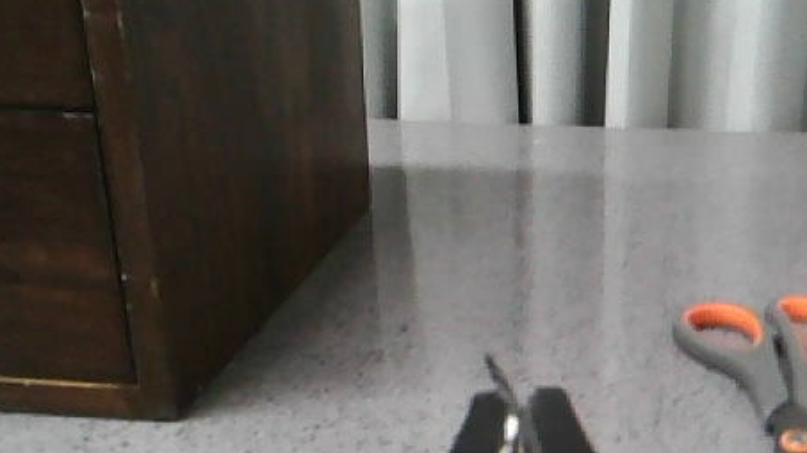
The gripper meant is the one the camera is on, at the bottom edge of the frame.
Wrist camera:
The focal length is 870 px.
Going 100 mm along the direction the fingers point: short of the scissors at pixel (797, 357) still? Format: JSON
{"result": true}
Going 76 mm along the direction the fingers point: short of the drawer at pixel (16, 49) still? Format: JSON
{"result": true}
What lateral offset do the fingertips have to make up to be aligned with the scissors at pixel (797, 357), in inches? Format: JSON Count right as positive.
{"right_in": 4.3}
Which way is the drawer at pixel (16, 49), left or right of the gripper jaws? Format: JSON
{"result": "left"}
